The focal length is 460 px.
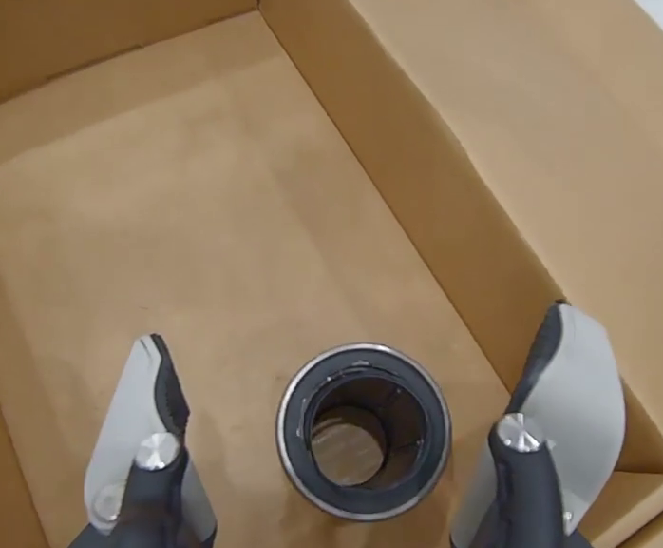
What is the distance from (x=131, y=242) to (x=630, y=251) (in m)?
0.22

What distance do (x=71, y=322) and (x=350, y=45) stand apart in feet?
0.58

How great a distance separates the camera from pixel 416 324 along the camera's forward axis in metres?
0.21

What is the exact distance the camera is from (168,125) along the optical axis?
254 millimetres

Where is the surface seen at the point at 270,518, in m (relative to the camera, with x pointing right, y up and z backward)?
(-0.026, -0.100, -0.178)

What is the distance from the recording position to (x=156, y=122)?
0.835ft

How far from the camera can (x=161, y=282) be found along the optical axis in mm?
219

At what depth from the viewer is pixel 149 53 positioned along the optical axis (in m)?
0.27

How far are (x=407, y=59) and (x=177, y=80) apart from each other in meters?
0.14

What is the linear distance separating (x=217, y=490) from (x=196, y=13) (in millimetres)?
254

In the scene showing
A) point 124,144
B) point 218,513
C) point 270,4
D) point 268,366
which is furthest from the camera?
point 270,4

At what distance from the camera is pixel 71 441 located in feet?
0.62

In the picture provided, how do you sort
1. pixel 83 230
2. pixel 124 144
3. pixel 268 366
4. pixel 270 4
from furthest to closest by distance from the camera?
pixel 270 4, pixel 124 144, pixel 83 230, pixel 268 366

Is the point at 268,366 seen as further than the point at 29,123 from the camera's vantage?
No

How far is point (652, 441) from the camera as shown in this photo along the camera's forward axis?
0.14 m

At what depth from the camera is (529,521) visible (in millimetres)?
67

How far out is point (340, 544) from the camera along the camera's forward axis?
0.572 feet

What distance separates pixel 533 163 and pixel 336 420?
5.26 inches

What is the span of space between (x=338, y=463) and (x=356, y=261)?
0.313ft

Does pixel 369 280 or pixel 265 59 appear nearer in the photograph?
pixel 369 280

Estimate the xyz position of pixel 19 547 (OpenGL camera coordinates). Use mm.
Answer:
(-114, -98, -155)

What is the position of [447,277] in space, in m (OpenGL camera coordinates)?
(0.053, -0.001, -0.212)

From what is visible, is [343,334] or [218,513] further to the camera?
[343,334]
